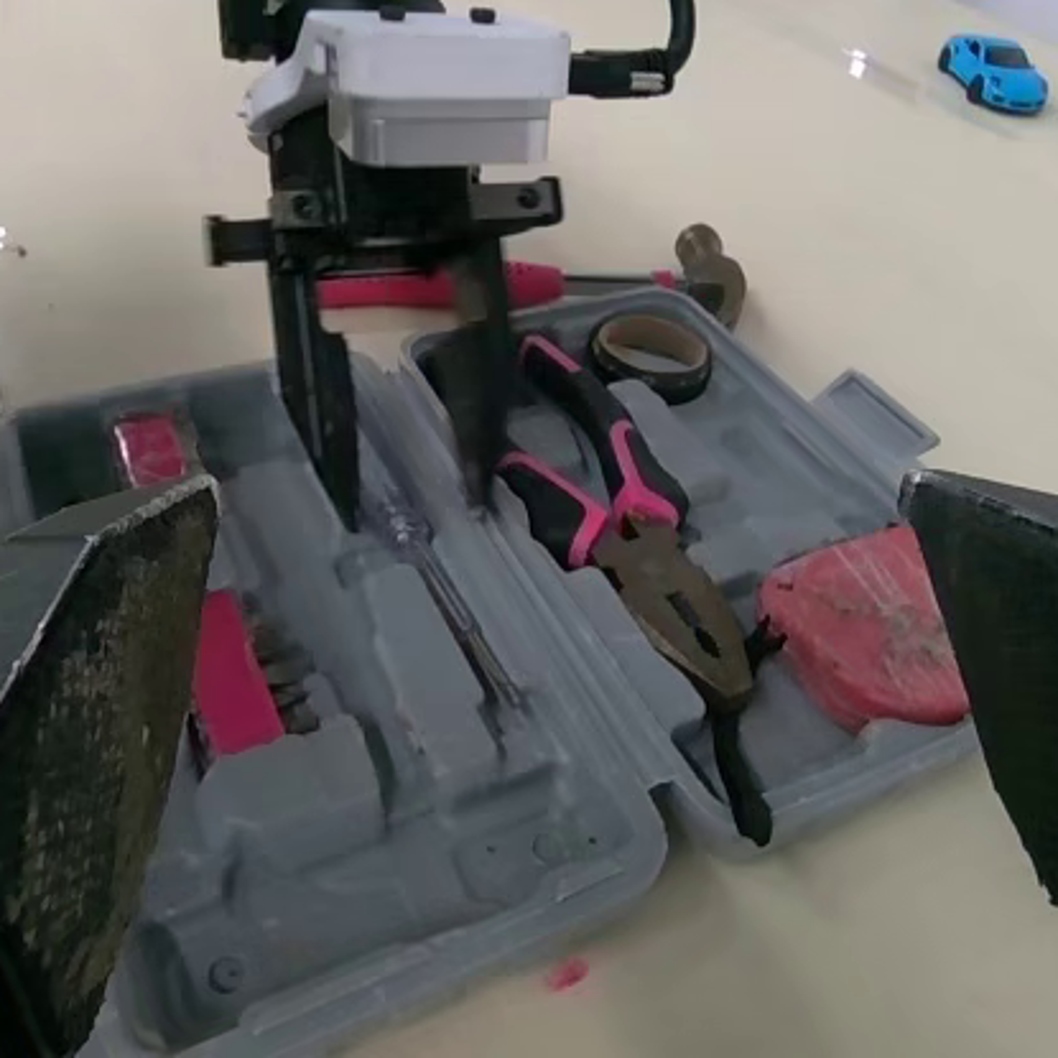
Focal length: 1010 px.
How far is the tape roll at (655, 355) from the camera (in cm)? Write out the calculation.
Physical span ≈ 4.5 cm
Opposite edges: (591, 331), (710, 376)
Apparent span = √((710 − 591)² + (376 − 331)²) = 127 px
Depth = focal length × physical span ÷ apparent span = 1010 × 4.5 ÷ 127 = 35.8 cm
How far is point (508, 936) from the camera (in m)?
0.192
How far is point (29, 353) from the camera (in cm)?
35.4
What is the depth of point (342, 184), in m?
0.239
